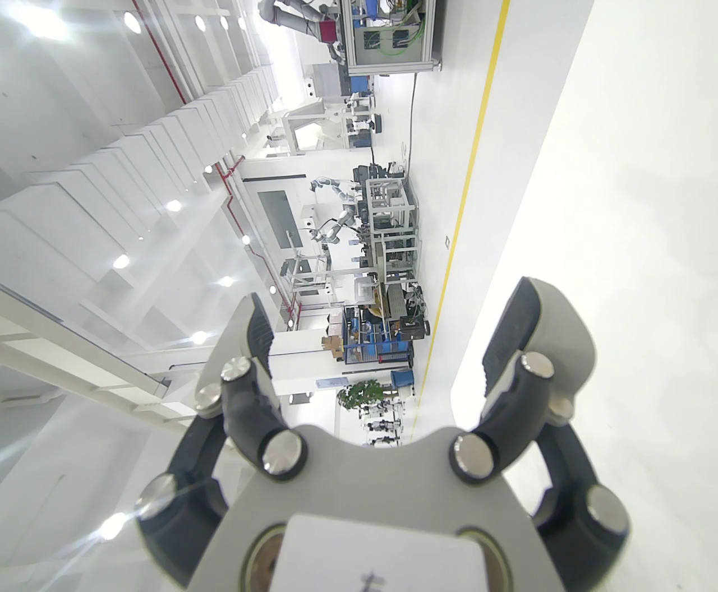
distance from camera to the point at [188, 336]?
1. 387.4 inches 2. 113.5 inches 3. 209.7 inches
3. 209.7 inches
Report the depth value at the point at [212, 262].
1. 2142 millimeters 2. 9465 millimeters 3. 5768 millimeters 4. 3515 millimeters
3. 5768 millimeters
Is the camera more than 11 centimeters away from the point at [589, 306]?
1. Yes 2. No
1. Yes
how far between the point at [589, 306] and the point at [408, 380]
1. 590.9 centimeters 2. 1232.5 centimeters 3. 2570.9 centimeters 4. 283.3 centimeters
1. 590.9 centimeters
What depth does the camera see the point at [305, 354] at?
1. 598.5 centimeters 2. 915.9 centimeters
1. 598.5 centimeters
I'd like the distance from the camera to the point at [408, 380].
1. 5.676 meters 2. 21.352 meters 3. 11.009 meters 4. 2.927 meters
1. 5.676 meters
